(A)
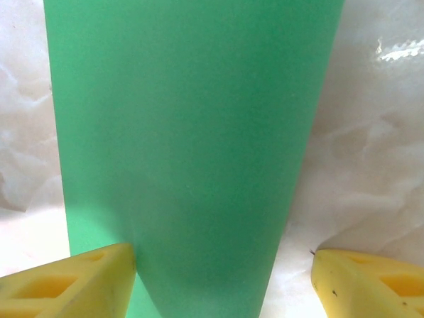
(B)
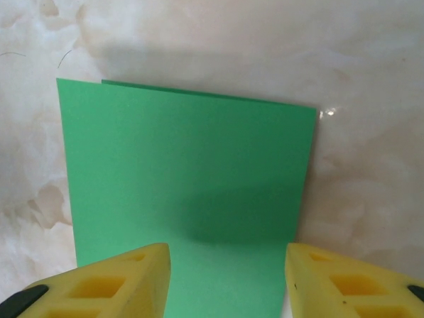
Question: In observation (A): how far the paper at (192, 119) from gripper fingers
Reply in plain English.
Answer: roughly 4.7 centimetres

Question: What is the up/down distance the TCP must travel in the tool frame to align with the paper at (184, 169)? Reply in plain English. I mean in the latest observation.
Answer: Go 1.9 centimetres up.

